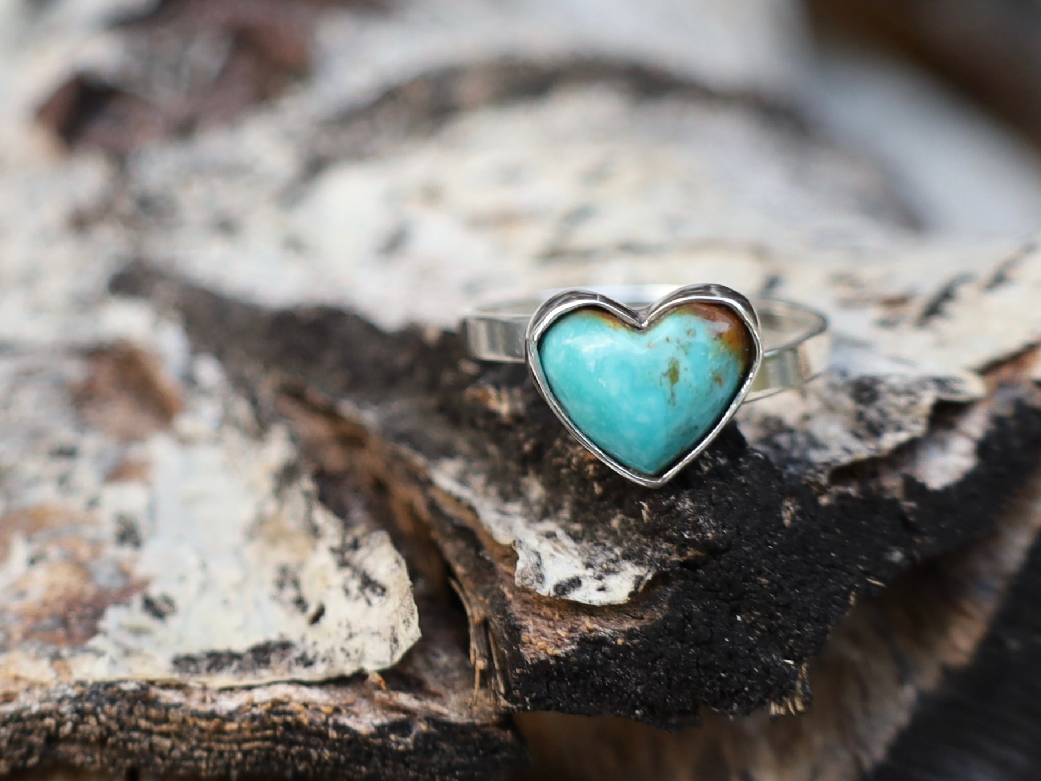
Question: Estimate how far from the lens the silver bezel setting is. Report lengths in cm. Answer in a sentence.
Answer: It's 8.2 cm away.

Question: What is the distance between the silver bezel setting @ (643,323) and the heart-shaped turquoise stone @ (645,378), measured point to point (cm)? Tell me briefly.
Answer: Estimated: 0.5 cm.

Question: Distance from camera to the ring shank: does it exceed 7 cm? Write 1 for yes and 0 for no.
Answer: 1

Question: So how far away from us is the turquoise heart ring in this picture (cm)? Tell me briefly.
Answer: Depth: 8.0 cm.

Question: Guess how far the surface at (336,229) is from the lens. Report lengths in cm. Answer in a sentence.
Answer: The depth is 10.7 cm.

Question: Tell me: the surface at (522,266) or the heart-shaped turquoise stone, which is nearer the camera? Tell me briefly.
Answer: the heart-shaped turquoise stone

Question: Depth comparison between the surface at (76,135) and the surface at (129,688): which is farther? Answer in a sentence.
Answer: That's the surface at (76,135).

